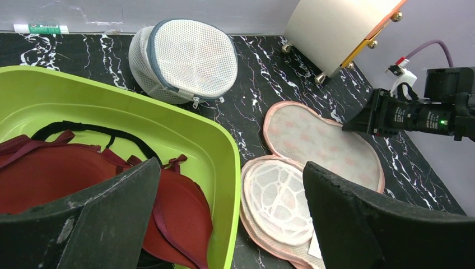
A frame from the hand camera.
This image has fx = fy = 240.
The along-axis distance from the fingertips to the laundry bag located at (182,51) works out to 11.3 inches.
Counting only the direction the gripper points, the green tray located at (46,96) is ahead of the jaw tips by 7.2 inches.
Centering the tool tip on the green tray located at (46,96) calls for a sideways translation of 10.6 inches left.
Relative to my fingers, the laundry bag located at (182,51) is on my left.
